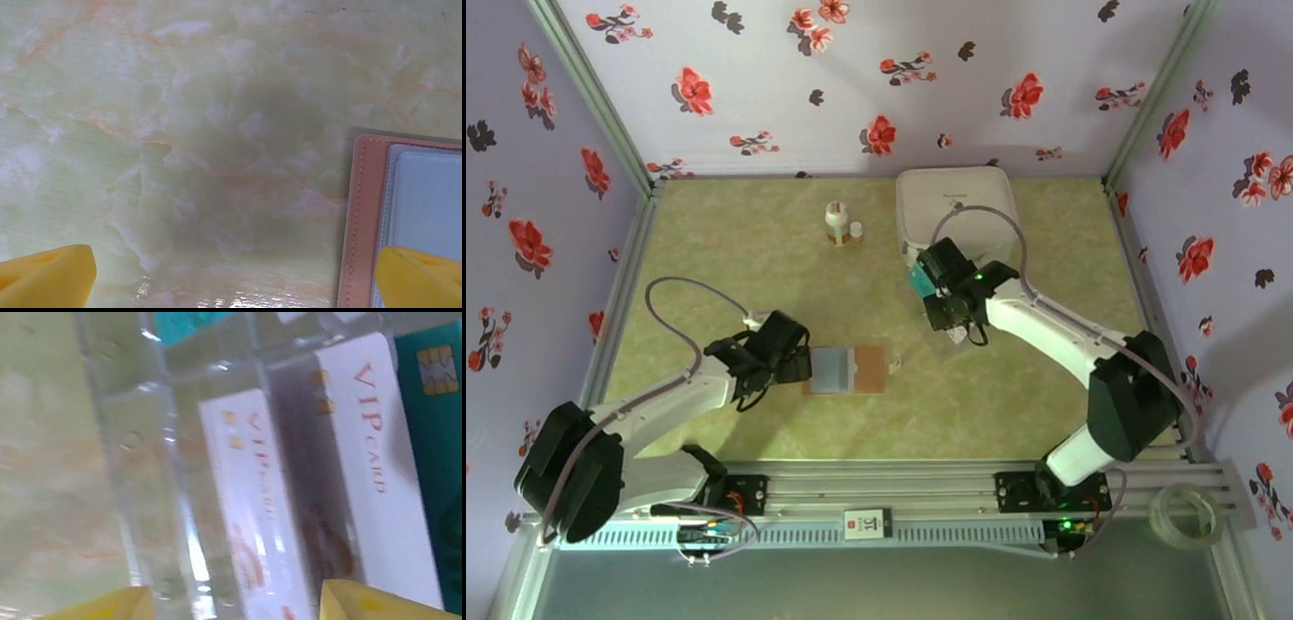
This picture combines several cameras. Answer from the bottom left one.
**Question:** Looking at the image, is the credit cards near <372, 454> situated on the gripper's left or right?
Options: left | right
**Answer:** right

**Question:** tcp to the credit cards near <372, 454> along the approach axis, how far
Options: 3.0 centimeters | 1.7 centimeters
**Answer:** 3.0 centimeters

